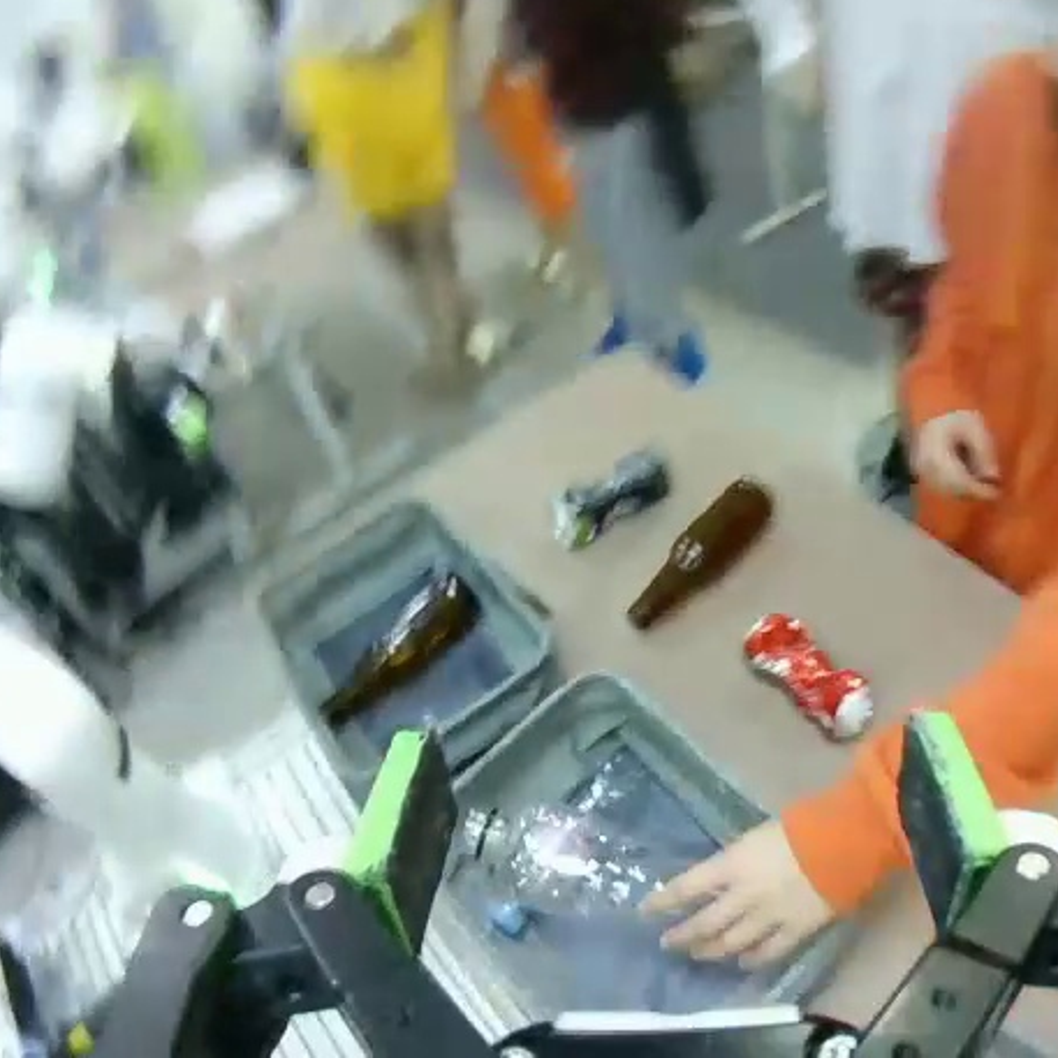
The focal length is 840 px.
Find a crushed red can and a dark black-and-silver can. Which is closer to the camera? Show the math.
Crushed red can: pixel (811, 674), depth ≈ 69.5 cm
Dark black-and-silver can: pixel (612, 496), depth ≈ 88.7 cm
Compare the depths: 69.5 < 88.7
Closer to the camera: crushed red can
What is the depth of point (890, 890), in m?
0.591
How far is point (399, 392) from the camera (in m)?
2.625
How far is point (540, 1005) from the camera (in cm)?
52.3
